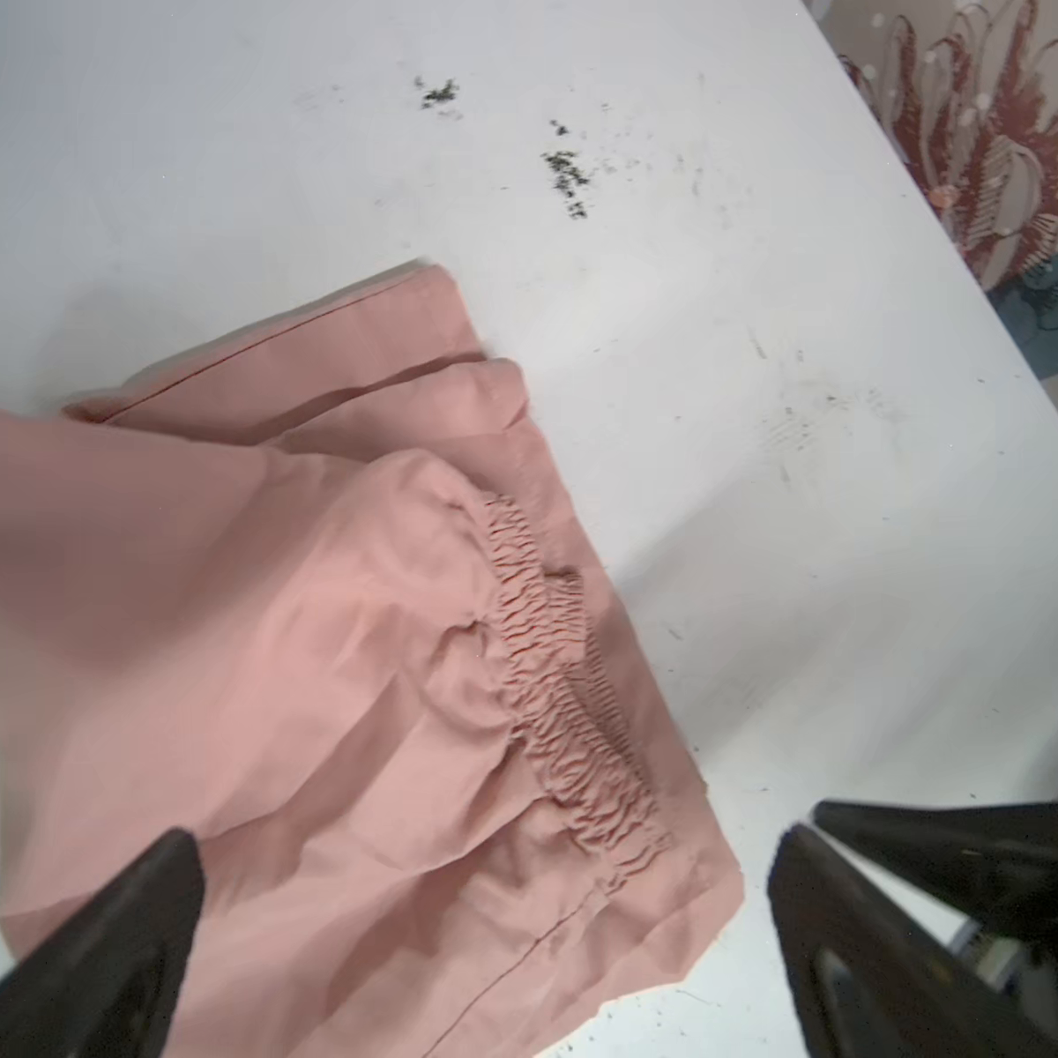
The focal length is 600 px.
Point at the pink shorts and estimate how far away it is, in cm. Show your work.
Location: (308, 651)
Edge pixels: (1, 813), (623, 611)
Apparent size = sqrt((623 - 1)^2 + (813 - 611)^2) = 654 px
True size: about 27.2 cm
Depth = focal length * true size / apparent size = 600 * 27.2 / 654 = 25.0 cm
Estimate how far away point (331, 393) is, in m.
0.302
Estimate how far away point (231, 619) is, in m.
0.217
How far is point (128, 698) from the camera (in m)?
0.203
